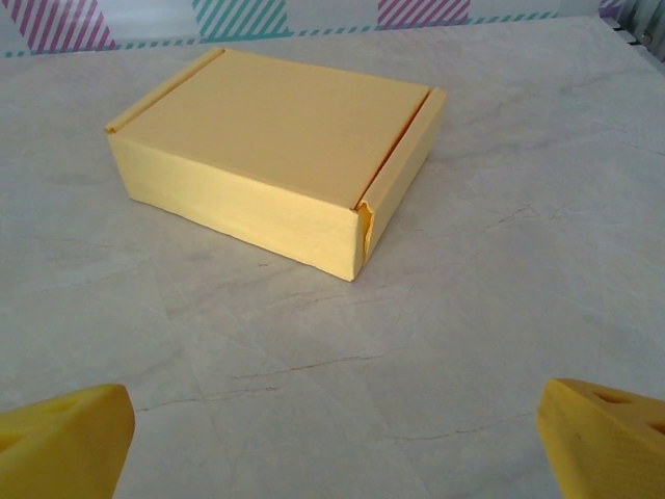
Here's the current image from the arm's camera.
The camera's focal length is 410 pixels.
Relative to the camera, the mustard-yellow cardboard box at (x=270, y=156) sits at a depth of 0.194 m.
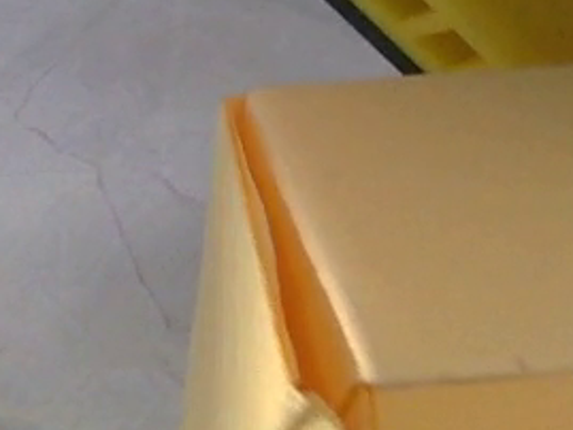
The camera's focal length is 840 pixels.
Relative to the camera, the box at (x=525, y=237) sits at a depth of 0.082 m.
